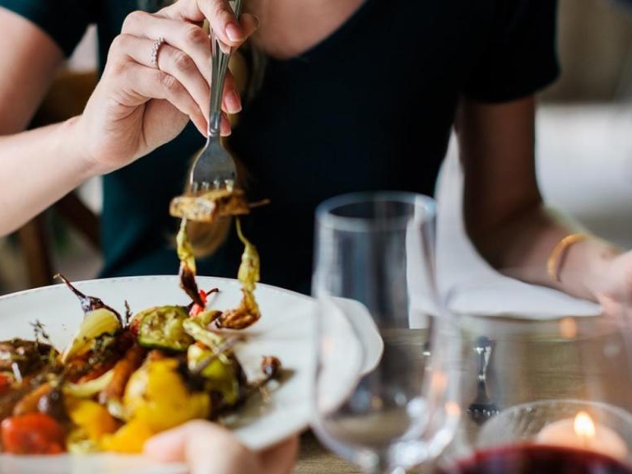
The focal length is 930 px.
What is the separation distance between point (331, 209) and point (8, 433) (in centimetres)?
26

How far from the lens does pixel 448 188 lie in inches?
137

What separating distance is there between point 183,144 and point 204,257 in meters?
0.15

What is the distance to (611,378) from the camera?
1.58ft

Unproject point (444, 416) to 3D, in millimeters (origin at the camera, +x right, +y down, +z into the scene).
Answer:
(68, 95, 488)

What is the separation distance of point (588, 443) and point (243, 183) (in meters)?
0.80

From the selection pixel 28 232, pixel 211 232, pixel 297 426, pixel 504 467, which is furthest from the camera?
pixel 28 232

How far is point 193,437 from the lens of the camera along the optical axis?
549mm

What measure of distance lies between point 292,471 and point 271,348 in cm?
10

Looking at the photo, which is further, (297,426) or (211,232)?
(211,232)

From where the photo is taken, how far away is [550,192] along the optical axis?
3.93 metres

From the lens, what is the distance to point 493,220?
4.55ft

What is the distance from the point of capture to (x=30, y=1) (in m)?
1.17

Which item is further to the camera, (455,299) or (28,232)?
(28,232)

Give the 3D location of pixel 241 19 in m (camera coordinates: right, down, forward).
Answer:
(-0.06, -0.19, 0.80)

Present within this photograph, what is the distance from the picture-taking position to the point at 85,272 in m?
3.04

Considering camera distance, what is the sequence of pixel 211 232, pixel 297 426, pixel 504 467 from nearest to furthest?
pixel 504 467, pixel 297 426, pixel 211 232

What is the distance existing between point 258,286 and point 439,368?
376 millimetres

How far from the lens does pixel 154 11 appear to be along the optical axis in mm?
1176

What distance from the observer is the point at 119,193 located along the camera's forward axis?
1.30 m

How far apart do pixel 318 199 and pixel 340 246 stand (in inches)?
32.9

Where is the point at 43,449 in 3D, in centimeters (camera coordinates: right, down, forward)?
(-17, 14, 59)

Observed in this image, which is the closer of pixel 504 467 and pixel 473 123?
pixel 504 467
